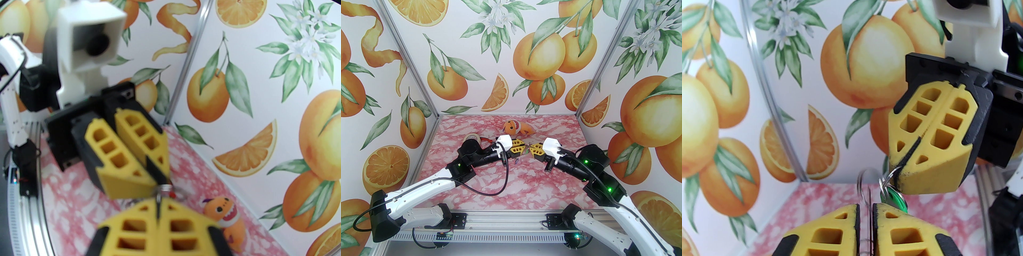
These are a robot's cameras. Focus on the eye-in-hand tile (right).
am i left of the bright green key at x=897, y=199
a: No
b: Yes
b

